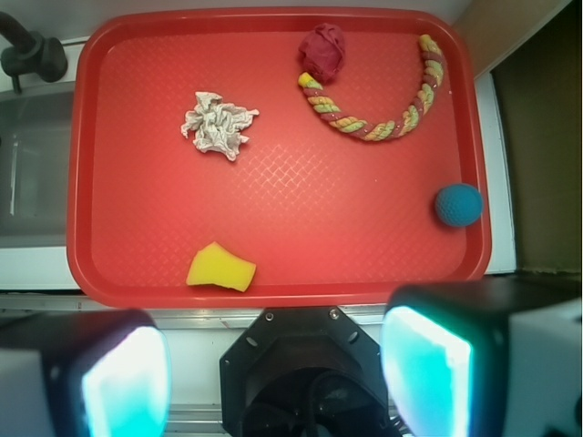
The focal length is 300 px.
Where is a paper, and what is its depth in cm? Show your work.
Position in the image: (217, 124)
Opposite edges: (207, 151), (226, 103)
Apparent size = sqrt((226 - 207)**2 + (151 - 103)**2) = 52 px
Real size ~ 5.0 cm
Distance = focal length * real size / apparent size = 300 * 5.0 / 52 = 28.8 cm
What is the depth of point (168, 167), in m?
0.294
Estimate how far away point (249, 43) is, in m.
0.310
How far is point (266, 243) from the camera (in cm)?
29.0
